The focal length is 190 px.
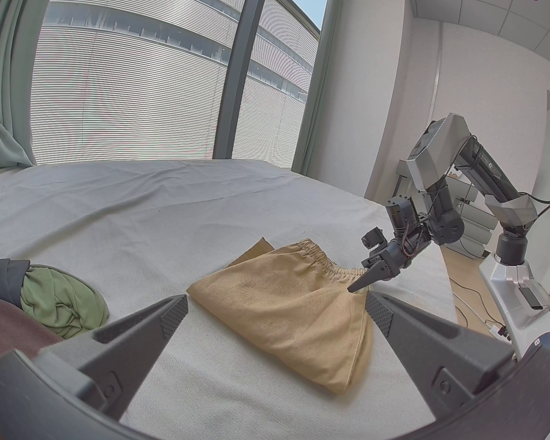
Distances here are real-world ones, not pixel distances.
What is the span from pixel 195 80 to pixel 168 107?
28.8 centimetres

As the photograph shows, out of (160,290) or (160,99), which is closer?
(160,290)

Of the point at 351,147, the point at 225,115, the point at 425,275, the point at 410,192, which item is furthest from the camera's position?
the point at 410,192

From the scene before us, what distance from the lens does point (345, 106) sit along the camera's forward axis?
1768 millimetres

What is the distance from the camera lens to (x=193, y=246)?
380mm

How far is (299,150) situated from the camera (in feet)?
6.657

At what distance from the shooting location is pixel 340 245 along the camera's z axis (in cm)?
51.8

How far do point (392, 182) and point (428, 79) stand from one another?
59.64 inches

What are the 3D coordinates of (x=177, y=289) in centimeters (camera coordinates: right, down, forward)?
(-15.2, 11.1, 27.4)

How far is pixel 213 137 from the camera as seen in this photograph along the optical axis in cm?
140.3

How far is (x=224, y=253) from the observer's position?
0.388m

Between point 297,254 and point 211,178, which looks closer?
point 297,254

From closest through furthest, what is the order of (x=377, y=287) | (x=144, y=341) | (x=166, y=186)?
(x=144, y=341)
(x=377, y=287)
(x=166, y=186)

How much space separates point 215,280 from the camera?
0.276 metres

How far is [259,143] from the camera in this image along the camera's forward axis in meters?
1.693

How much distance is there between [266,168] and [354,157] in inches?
42.18

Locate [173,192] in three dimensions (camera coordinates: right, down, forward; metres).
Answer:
(-0.347, -0.090, 0.599)

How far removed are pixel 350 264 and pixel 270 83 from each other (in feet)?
5.588

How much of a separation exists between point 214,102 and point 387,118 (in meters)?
1.665

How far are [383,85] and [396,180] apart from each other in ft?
4.061

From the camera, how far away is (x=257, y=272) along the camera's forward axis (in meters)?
0.331

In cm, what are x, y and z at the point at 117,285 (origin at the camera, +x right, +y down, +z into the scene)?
(-24.4, 10.8, 24.0)
